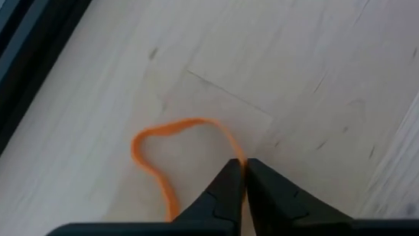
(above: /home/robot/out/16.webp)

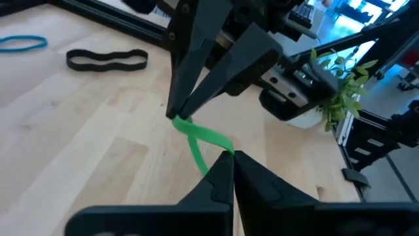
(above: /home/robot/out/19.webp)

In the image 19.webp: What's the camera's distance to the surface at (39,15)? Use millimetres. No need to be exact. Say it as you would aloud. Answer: four hundred thirty-one millimetres
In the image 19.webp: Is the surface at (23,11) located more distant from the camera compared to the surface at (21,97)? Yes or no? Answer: yes
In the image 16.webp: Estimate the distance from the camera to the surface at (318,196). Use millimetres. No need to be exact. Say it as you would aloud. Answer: eighty-five millimetres
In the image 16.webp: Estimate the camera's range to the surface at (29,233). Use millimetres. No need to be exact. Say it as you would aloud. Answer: one hundred four millimetres
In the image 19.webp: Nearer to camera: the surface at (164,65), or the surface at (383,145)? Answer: the surface at (164,65)
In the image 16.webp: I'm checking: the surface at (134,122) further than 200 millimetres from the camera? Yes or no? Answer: no
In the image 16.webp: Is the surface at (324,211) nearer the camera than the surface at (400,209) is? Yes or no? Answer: yes
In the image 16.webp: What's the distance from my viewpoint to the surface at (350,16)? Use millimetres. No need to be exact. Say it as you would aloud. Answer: eighty-six millimetres
